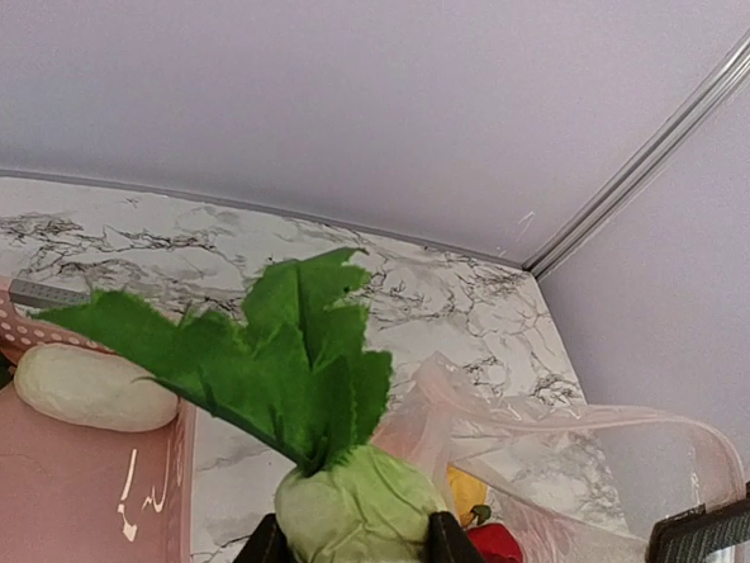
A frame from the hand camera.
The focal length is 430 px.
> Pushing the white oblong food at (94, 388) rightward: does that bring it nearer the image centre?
Yes.
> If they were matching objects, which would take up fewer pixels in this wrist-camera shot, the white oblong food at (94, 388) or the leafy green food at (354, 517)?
The white oblong food.
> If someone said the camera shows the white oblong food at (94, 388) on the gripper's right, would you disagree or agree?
Disagree.
